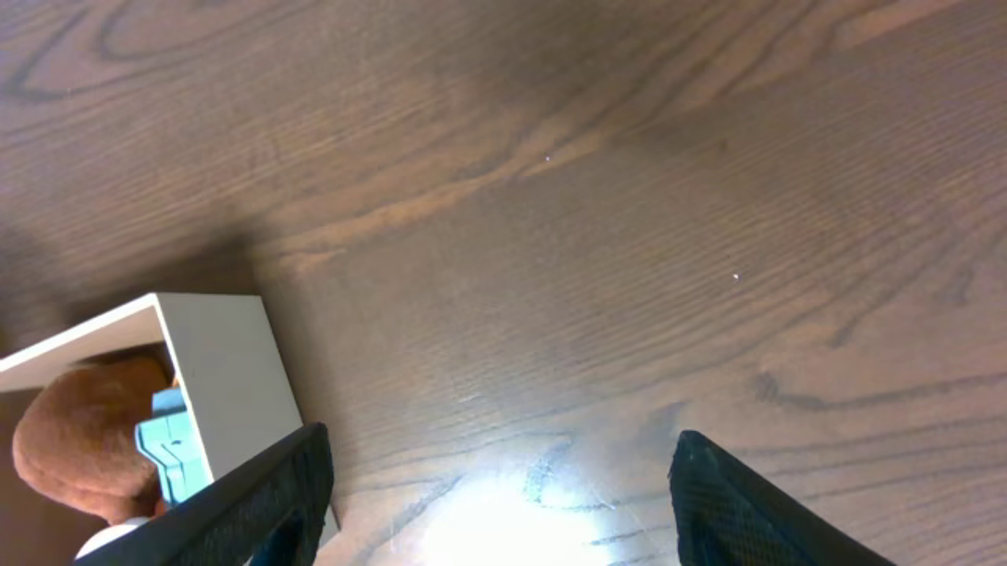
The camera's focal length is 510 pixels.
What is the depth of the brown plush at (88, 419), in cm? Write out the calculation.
Actual span ≈ 9.0 cm
Opposite edges: (82, 509), (92, 366)
Span in pixels = √((92 - 82)² + (509 - 366)²) = 143 px
Distance = focal length × actual span / span in pixels = 510 × 9.0 / 143 = 32.1 cm
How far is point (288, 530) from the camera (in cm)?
8.2
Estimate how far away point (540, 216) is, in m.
0.359
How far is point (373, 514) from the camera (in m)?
0.365
